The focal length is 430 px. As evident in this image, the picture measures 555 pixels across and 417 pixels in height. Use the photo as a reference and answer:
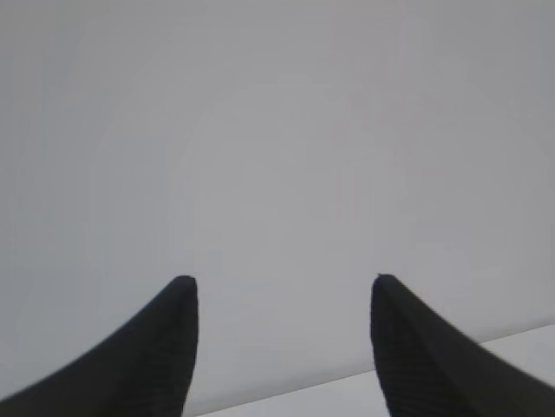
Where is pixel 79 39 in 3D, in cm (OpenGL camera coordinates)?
(-15.2, 11.8, -32.9)

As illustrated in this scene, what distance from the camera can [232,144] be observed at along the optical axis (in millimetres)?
409

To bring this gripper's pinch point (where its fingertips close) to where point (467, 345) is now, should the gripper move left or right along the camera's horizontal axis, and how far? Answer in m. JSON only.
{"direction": "right", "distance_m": 0.034}

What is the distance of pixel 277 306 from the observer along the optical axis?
20.15 inches

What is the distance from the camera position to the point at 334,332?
0.57 meters

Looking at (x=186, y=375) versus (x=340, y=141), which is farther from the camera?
(x=340, y=141)

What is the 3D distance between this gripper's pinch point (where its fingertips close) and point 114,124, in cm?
29.3

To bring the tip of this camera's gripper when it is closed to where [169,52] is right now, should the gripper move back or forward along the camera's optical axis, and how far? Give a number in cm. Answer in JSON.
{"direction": "forward", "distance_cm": 23.7}

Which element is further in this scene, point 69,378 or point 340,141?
point 340,141

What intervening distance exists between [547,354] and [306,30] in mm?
659

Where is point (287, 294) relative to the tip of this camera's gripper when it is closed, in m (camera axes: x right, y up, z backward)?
(0.009, -0.089, -0.390)

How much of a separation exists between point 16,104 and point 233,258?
24.3 centimetres

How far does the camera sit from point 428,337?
85mm

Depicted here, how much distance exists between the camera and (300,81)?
1.355 ft

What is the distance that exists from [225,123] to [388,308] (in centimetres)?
32.1

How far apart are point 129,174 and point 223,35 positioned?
5.78 inches

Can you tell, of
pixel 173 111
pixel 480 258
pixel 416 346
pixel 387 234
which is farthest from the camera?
pixel 480 258

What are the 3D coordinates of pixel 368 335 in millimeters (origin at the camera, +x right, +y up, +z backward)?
(126, -197, -598)

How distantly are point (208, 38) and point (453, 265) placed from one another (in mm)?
454

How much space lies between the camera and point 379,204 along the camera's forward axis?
0.51m

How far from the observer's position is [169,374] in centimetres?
9.5

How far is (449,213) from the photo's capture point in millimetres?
562

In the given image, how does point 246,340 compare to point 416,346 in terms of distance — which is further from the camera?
point 246,340

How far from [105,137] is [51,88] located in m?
0.05

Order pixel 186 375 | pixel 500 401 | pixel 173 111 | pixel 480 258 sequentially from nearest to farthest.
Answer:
pixel 500 401, pixel 186 375, pixel 173 111, pixel 480 258

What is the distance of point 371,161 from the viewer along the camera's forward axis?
48.1cm

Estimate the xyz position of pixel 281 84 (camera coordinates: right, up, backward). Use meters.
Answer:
(0.004, 0.104, -0.406)
